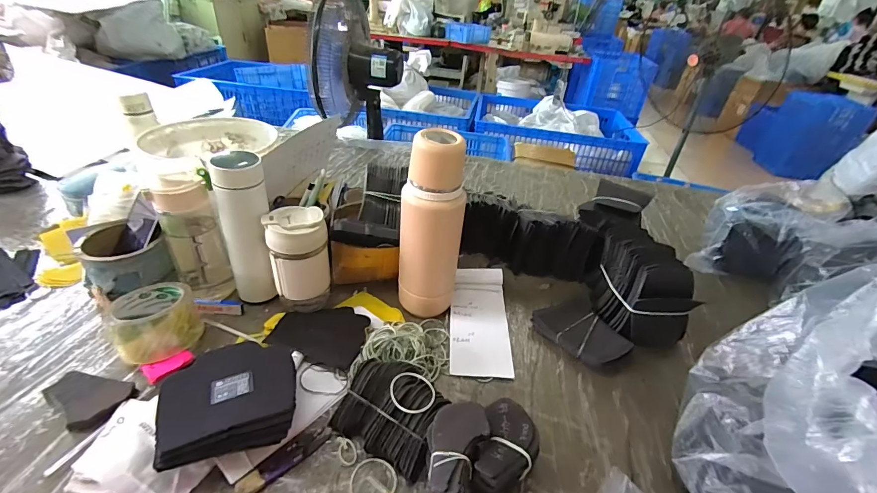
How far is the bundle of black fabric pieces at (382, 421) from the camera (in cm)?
44.9
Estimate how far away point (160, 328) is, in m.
0.485
